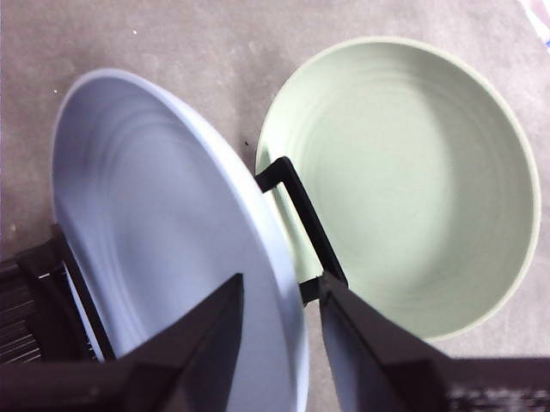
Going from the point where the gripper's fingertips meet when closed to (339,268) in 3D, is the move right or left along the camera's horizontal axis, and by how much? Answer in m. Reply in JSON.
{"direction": "right", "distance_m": 0.039}

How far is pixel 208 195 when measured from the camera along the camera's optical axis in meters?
0.15

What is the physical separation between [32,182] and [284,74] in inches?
10.10

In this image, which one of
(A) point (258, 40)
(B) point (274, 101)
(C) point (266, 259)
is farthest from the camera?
(A) point (258, 40)

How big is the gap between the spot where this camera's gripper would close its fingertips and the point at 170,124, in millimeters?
82

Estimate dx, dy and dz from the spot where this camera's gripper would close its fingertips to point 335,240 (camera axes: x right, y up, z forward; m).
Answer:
(0.041, 0.003, 0.178)

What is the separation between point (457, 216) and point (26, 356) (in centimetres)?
28.4

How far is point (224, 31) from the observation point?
0.40 meters

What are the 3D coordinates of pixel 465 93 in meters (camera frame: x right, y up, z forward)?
(0.103, 0.063, 0.219)

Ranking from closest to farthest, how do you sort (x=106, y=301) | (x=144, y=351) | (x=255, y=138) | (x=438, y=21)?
(x=144, y=351)
(x=106, y=301)
(x=255, y=138)
(x=438, y=21)

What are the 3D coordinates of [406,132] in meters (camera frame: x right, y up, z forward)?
(0.080, 0.048, 0.251)

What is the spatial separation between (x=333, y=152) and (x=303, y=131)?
26 millimetres

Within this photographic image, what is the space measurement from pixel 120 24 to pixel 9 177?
16.9 cm

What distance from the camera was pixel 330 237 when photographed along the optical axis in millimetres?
303

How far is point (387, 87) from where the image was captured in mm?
247

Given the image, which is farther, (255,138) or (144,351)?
(255,138)

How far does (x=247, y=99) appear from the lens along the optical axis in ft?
1.26

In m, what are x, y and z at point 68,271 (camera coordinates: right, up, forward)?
(-0.119, -0.036, 0.219)

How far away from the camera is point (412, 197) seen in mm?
258

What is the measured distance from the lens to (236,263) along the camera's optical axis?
0.15 m

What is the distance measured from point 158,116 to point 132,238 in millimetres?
73

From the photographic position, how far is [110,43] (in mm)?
343

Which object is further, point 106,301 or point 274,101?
point 274,101

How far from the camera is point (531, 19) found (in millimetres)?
670

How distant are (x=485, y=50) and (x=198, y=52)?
1.462 ft

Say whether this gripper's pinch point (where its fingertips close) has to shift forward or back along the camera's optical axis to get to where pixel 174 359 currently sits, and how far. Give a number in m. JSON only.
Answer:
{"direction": "back", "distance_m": 0.053}

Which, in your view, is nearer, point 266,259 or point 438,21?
point 266,259
